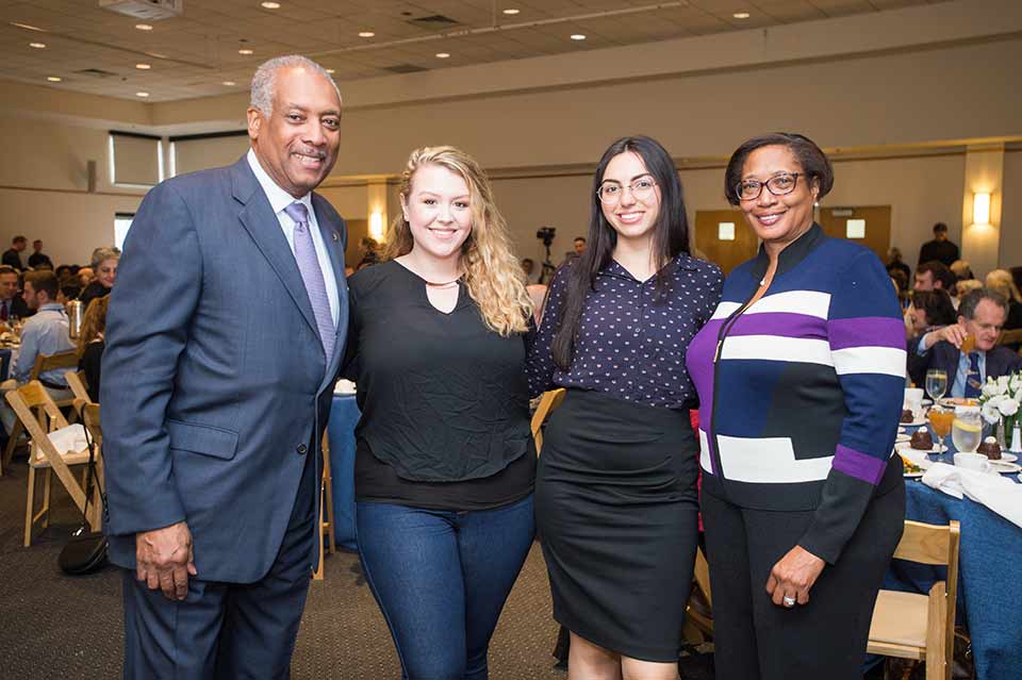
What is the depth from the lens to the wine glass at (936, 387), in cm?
406.2
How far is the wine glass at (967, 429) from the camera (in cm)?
325.8
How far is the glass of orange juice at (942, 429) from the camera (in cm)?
368.6
